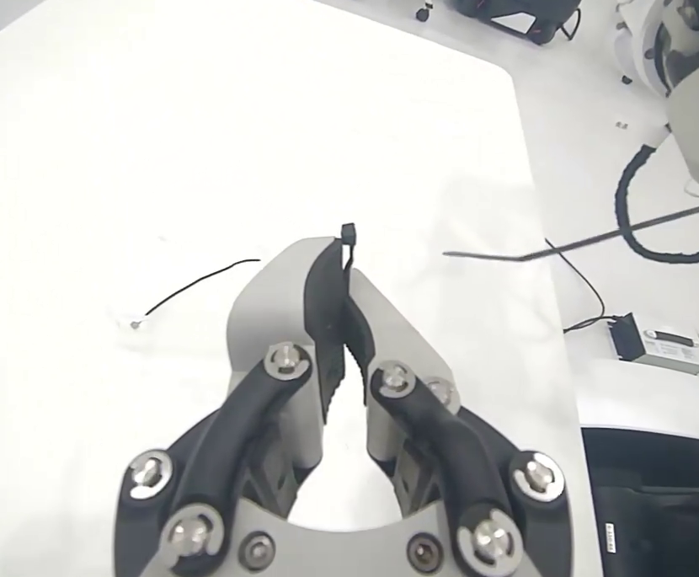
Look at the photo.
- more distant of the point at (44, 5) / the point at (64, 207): point at (44, 5)
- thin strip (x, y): (479, 256)
